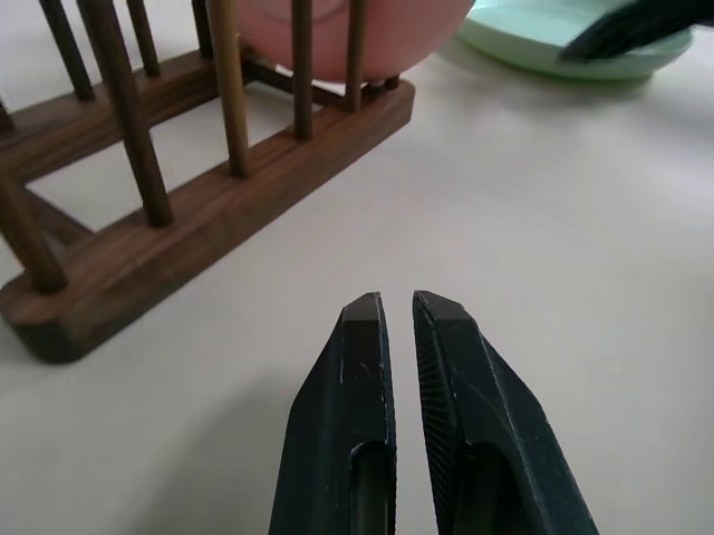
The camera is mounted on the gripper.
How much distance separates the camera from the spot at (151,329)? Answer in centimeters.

Around 14.1 centimeters.

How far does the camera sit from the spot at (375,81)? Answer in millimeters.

229 millimeters or so.

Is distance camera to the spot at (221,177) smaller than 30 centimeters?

yep

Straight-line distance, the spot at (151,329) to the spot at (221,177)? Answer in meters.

It comes to 0.063 meters.

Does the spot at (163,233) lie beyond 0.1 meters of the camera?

yep

